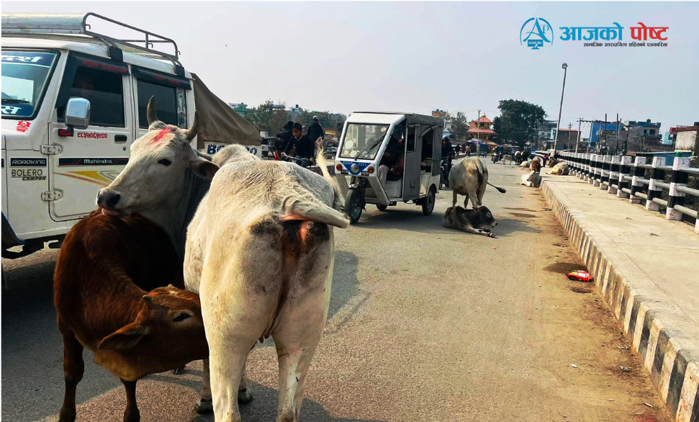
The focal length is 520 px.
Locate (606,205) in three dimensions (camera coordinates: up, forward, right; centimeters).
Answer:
(12, 1138, 567)

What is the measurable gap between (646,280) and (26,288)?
6.01m

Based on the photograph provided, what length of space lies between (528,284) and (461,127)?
7000 centimetres

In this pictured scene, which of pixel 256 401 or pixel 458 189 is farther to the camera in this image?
pixel 458 189

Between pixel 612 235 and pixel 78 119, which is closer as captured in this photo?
pixel 78 119

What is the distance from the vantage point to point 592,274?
645cm

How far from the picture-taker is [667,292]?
4555 mm

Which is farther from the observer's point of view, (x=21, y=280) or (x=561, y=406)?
(x=21, y=280)

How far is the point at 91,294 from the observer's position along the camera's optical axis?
2.52 m

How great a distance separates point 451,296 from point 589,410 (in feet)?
7.80

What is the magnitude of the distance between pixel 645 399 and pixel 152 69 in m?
5.41

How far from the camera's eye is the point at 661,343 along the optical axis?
142 inches

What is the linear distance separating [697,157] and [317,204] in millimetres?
16598

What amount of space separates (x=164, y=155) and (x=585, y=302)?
453cm

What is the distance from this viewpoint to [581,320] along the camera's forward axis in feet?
16.5

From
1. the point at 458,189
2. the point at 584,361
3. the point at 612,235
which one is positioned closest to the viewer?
the point at 584,361

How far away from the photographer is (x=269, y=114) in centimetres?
3950

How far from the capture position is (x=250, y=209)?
6.87ft

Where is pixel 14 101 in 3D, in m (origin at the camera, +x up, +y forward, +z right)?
(0.93, 4.37, -2.84)

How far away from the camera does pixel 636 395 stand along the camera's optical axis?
11.5 feet

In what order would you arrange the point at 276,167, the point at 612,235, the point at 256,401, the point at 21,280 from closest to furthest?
the point at 276,167, the point at 256,401, the point at 21,280, the point at 612,235

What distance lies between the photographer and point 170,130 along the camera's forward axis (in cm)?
360

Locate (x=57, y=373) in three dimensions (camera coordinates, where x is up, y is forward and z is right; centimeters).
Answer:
(-110, 349, -197)
